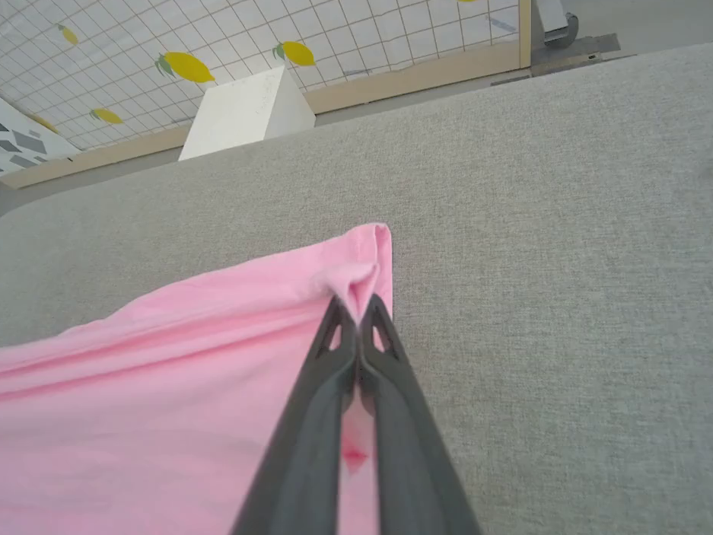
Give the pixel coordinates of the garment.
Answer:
[122, 421]

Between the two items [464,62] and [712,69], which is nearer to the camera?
[712,69]

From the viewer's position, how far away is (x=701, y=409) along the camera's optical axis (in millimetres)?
149

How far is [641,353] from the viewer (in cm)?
16.5

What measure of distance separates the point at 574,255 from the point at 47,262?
1.562ft

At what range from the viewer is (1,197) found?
4.690ft

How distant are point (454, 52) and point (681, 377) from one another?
0.721 meters

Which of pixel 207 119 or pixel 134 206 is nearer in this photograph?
pixel 134 206

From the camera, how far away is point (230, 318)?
192 mm

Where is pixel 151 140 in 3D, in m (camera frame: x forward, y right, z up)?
(1.052, -0.587, 0.365)

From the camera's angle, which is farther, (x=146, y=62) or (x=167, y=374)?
(x=146, y=62)

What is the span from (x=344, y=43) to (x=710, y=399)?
30.39 inches

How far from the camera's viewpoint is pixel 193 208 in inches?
12.87

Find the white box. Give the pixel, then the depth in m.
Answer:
[249, 109], 0.759 m

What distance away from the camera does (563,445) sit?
0.159 metres

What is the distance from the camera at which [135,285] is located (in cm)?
30.4

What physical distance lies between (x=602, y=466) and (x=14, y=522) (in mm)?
298

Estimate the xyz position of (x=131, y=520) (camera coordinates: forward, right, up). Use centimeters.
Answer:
(17.6, -11.0, -12.4)

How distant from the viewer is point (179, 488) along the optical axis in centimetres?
17.3
